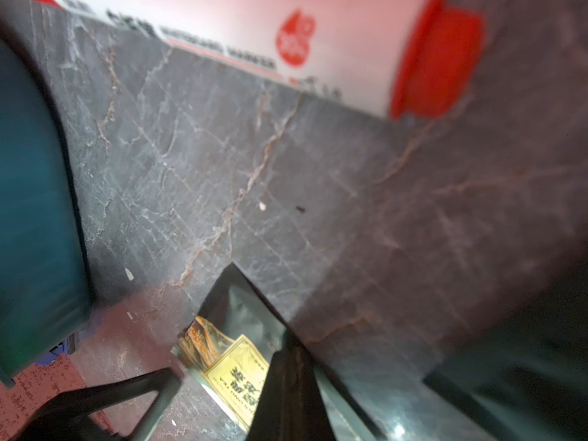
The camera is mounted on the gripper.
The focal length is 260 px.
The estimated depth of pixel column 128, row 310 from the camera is 0.186 m.
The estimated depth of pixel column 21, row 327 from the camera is 0.160 m.
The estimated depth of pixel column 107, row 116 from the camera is 0.106 m.
